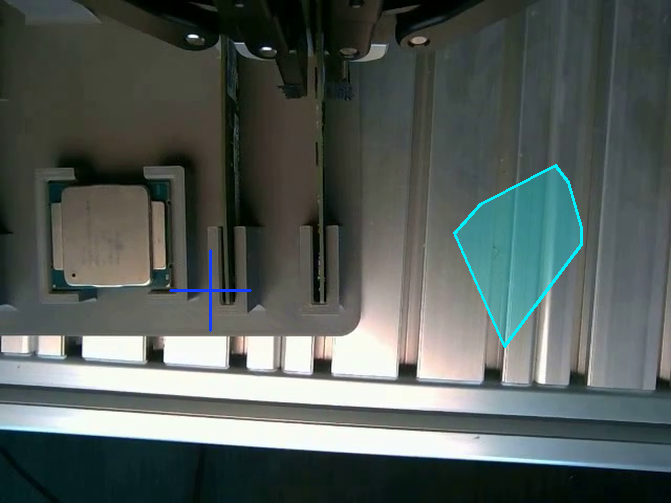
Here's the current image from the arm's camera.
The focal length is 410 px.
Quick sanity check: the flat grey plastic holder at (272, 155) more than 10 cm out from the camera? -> Yep
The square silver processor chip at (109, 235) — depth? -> 17.1 cm
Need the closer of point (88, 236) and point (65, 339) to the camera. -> Point (88, 236)
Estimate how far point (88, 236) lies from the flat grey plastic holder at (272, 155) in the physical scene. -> 8.4 cm
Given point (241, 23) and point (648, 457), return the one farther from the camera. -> Point (648, 457)
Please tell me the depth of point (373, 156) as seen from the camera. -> 18.6 cm
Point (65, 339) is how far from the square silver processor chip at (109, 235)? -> 6.7 cm
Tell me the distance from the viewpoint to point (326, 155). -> 18.3 cm
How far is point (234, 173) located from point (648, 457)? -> 22.8 cm
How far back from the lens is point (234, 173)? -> 16.9 cm
